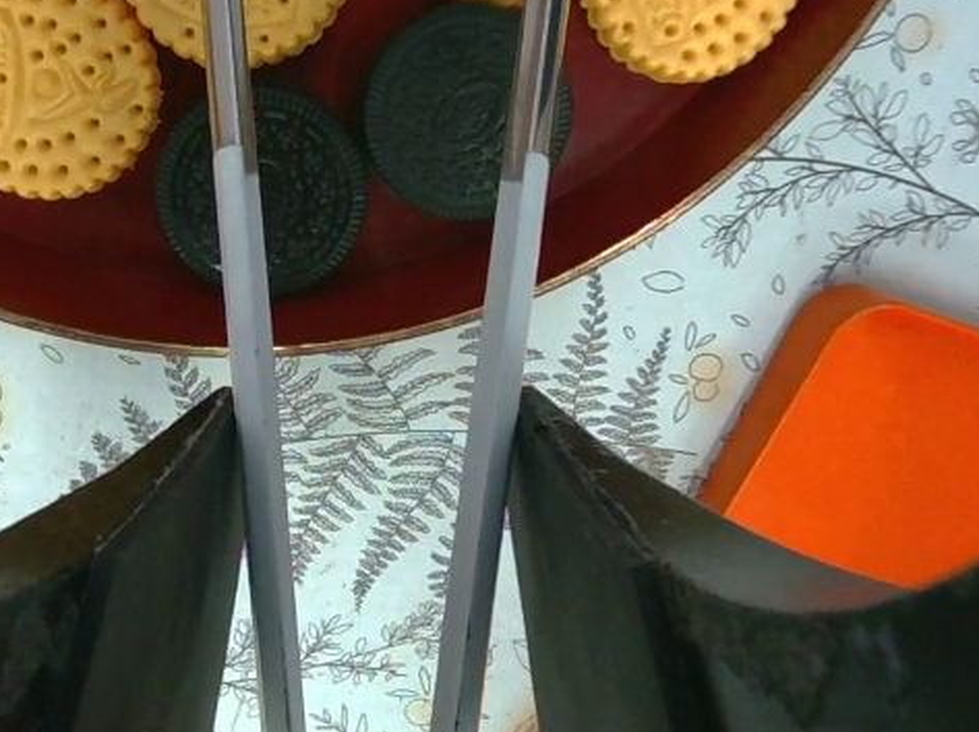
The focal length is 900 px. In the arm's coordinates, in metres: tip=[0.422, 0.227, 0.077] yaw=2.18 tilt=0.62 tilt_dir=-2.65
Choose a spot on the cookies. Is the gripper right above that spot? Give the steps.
Cookies: at (38, 77)
Going straight down, the gripper lands at: (360, 328)
Error right in the picture ≈ -0.065 m
Error up in the picture ≈ 0.052 m
Picture right, in the arm's axes = (cos(yaw), sin(yaw)) = (cos(2.18), sin(2.18)) = (-0.572, 0.820)
Picture up, in the arm's axes = (-sin(yaw), cos(yaw)) = (-0.820, -0.572)
Move = error right · picture right + error up · picture up = -0.065 · (-0.572, 0.820) + 0.052 · (-0.820, -0.572) = (-0.005, -0.083) m
Target = tip + move = (0.422, 0.227) + (-0.005, -0.083) = (0.417, 0.144) m
Distance to move = √((-0.005)² + (-0.083)²) = 0.083 m
Lined up (within 0.02 m)? 0.083 ≥ 0.02, so no
